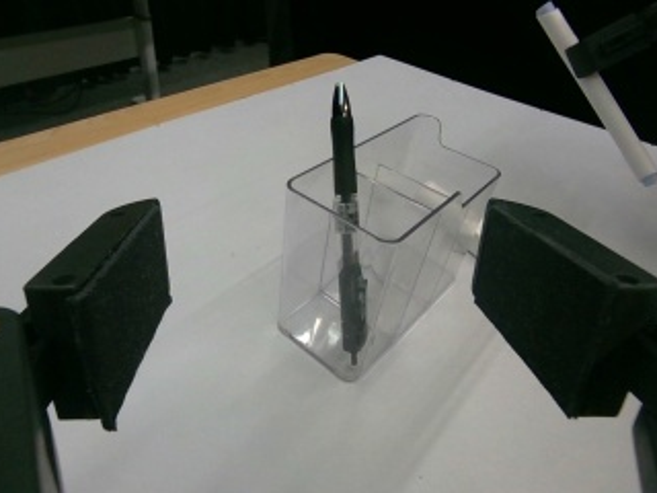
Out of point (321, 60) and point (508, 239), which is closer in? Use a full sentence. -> Point (321, 60) and point (508, 239) differ in depth, and the closer of them is point (508, 239).
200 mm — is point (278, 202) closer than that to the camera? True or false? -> false
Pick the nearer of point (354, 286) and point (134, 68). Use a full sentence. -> Comparing point (354, 286) with point (134, 68), the nearer to the camera is point (354, 286).
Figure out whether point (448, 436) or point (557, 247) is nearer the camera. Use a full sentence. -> Of point (557, 247) and point (448, 436), the lower depth value goes to point (557, 247).
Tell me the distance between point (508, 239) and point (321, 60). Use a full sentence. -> The actual distance between point (508, 239) and point (321, 60) is close to 679 mm.
